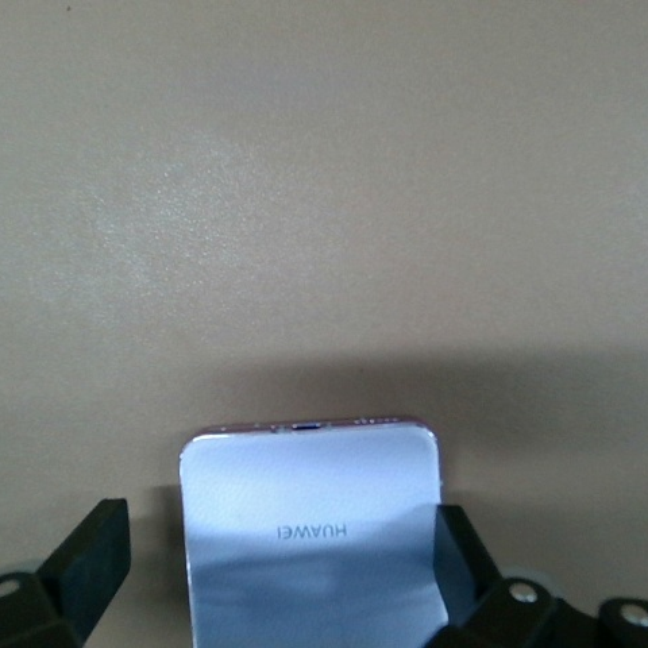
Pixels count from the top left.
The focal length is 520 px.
Looking through the camera, the phone at pixel 312,527 is about 14.5 cm away.
The side offset from the fingertips to the phone at pixel 312,527 works out to 0.8 cm right.
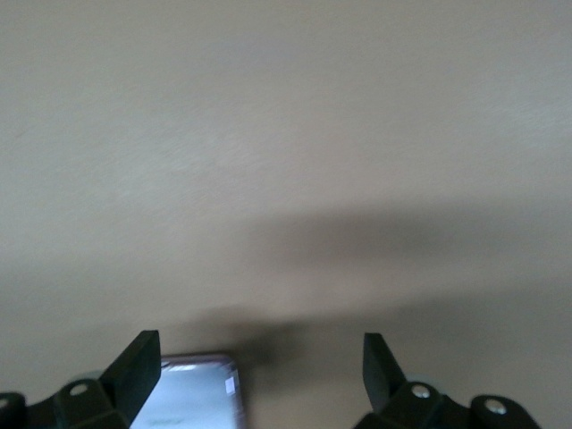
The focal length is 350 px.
Looking through the camera, the phone at pixel 189,393 is about 17.6 cm away.
The side offset from the fingertips to the phone at pixel 189,393 works out to 3.9 cm left.
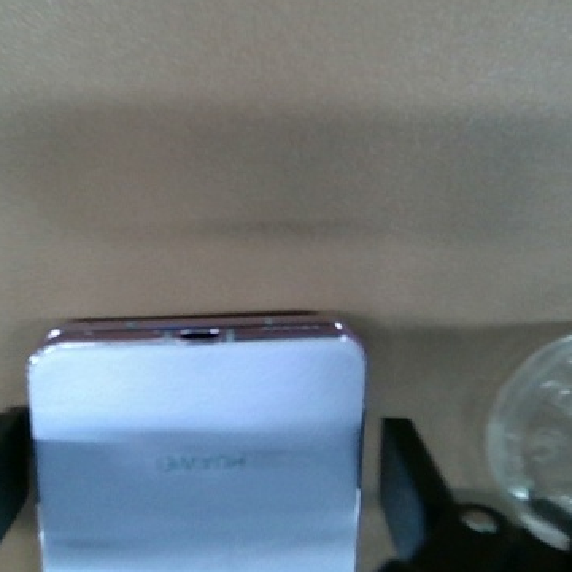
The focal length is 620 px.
Looking through the camera, the phone is about 13.8 cm away.
